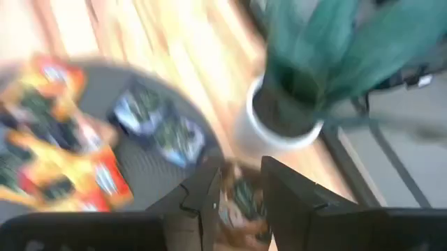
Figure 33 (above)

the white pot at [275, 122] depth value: 25.5 cm
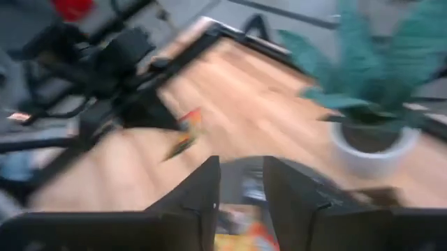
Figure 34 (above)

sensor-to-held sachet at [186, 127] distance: 31.2 cm
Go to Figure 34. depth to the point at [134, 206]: 47.0 cm
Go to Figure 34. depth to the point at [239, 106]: 51.0 cm
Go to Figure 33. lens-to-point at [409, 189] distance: 127.1 cm
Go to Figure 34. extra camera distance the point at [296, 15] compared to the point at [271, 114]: 152.2 cm
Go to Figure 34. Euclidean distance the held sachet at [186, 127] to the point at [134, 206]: 26.5 cm
